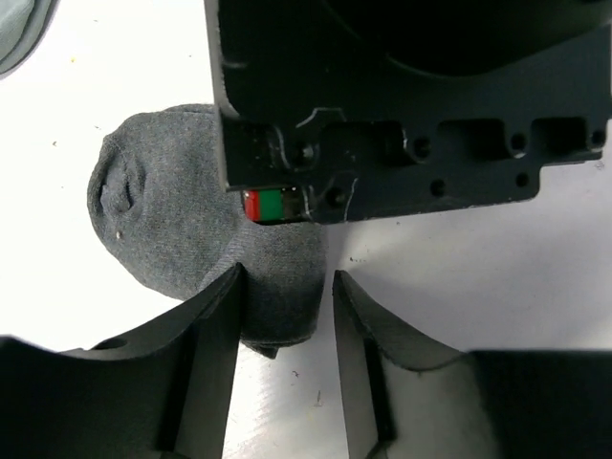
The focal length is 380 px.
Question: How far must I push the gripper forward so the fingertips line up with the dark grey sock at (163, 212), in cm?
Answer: Looks like 2.2 centimetres.

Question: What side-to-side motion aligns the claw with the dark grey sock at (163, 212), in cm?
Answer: For the dark grey sock at (163, 212): 5.3 centimetres left.

